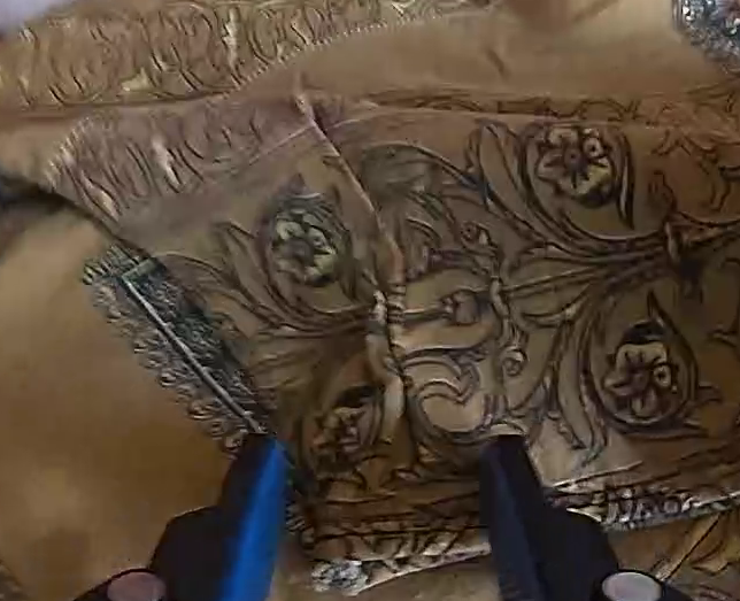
Looking at this photo, what's the depth of the surface at (678, 275)?
~13.5 centimeters.

From the camera's viewpoint, is the surface at (195, 591) closer in than the surface at (629, 484)? Reply YES or NO.
YES.

Given 7.2 centimeters, is the surface at (365, 542) nearer the camera than that? Reply YES or NO.
NO.

The surface at (422, 551) from the surface at (195, 591), distance?
~5.3 centimeters.

distance from camera to the surface at (619, 416)?
~13.0 centimeters.

Where along the depth axis is the surface at (422, 551), counting from the camera?
~12.1 centimeters.

So how far away from us is the surface at (636, 309) in this picture?
~13.6 centimeters.

